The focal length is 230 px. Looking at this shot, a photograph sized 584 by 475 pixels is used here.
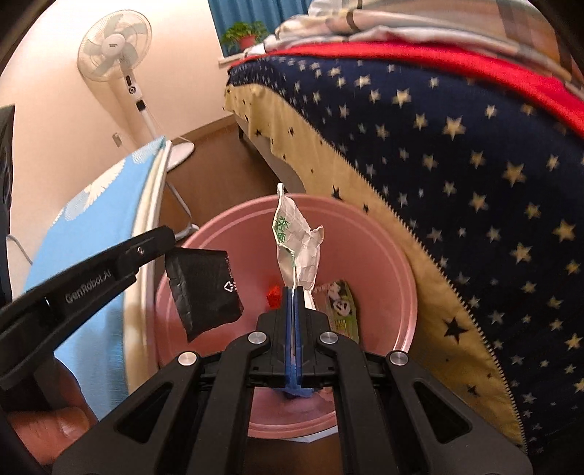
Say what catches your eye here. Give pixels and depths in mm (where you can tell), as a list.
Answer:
- crumpled white wrapper (298, 240): 160 mm
- pink bin (397, 255): 185 mm
- black packet (204, 288): 151 mm
- small red scrap (273, 294): 349 mm
- white pedestal fan (116, 48)
- panda-printed wrapper (341, 305): 319 mm

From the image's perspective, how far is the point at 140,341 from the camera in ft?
0.431

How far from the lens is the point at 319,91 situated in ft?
0.562

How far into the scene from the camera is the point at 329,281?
34.4 cm

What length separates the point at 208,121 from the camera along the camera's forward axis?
1340mm

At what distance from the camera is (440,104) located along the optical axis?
0.087 metres

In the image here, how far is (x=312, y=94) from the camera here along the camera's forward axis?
0.595 ft

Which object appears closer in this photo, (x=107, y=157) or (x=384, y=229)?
(x=384, y=229)

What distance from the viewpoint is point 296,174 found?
15.87 inches

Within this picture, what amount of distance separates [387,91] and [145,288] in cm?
25.2

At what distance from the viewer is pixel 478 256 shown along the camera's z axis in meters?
0.103

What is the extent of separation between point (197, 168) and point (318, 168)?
99.7cm

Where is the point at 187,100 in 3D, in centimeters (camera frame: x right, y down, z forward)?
(-69.5, -93.3, 116.9)

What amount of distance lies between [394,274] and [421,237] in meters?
0.051

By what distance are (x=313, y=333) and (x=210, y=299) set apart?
0.096 metres

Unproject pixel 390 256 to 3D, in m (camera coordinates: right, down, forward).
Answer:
(0.093, 0.015, 0.198)

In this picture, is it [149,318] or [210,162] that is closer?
[149,318]

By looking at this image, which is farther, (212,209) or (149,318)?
(212,209)
